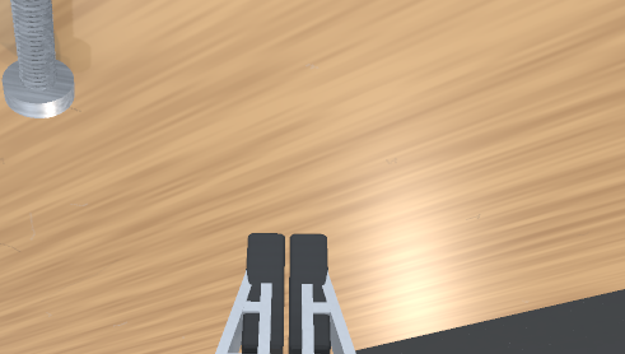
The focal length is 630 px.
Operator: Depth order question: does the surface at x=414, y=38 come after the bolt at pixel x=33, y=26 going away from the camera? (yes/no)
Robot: yes
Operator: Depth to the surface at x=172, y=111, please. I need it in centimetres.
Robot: 19.8
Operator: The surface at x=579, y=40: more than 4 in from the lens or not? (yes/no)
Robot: yes
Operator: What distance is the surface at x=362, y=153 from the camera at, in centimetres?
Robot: 21.6
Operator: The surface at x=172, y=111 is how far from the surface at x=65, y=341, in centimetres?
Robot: 19.2
